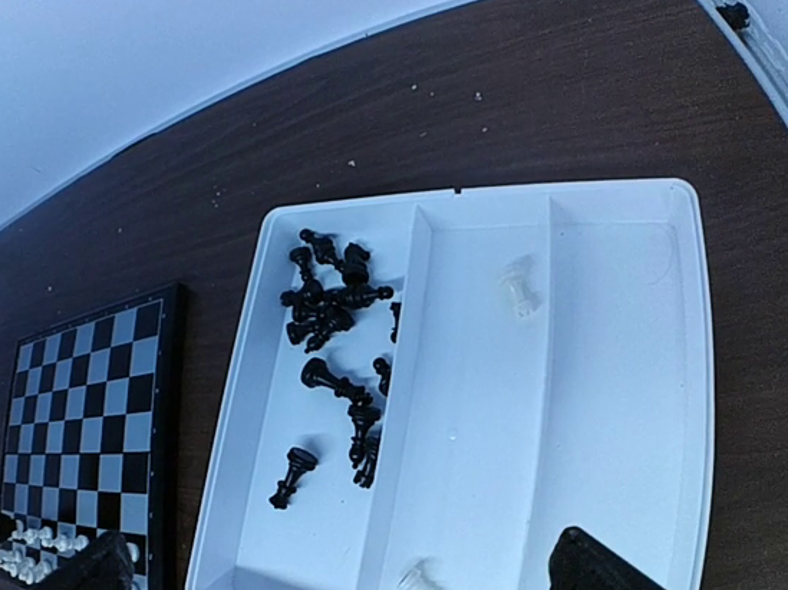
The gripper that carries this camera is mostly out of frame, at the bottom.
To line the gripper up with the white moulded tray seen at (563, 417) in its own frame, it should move 118 mm right and 61 mm down.
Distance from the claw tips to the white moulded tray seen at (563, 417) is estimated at 185 mm.
